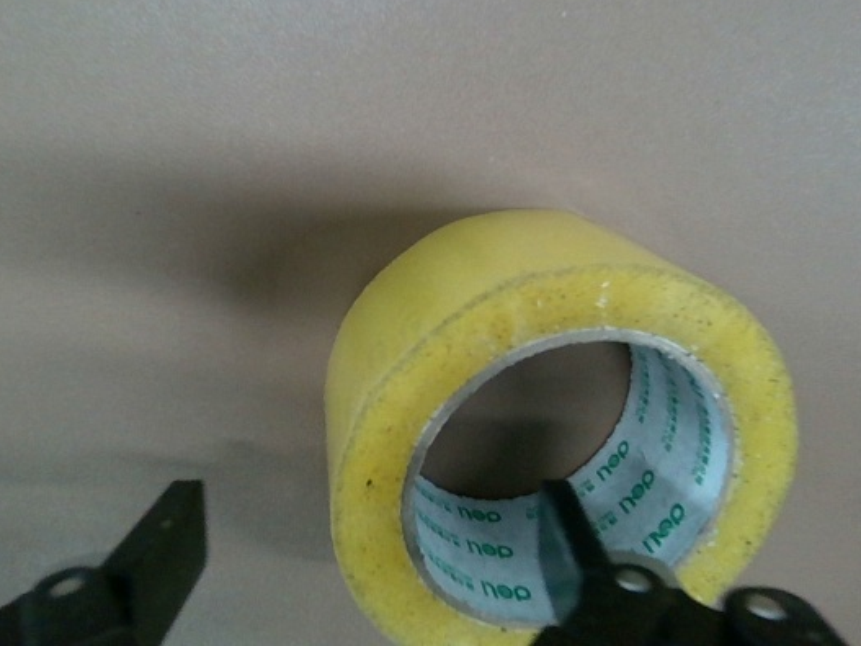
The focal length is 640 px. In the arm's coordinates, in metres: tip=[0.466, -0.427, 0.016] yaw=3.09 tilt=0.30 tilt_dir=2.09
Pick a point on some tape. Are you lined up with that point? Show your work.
Tape: pixel (685, 489)
Going straight down, the gripper lands at: (372, 500)
Error right in the picture ≈ 0.079 m
Error up in the picture ≈ 0.004 m
Picture right, in the arm's axes = (cos(yaw), sin(yaw)) = (cos(3.09), sin(3.09)) = (-0.999, 0.052)
Picture up, in the arm's axes = (-sin(yaw), cos(yaw)) = (-0.052, -0.999)
Move = error right · picture right + error up · picture up = 0.079 · (-0.999, 0.052) + 0.004 · (-0.052, -0.999) = (-0.079, 0.000) m
Goal = tip + move = (0.466, -0.427) + (-0.079, 0.000) = (0.387, -0.427) m
Distance to move = √((-0.079)² + 0.000²) = 0.079 m
Lined up (within 0.02 m)? 0.079 ≥ 0.02, so no
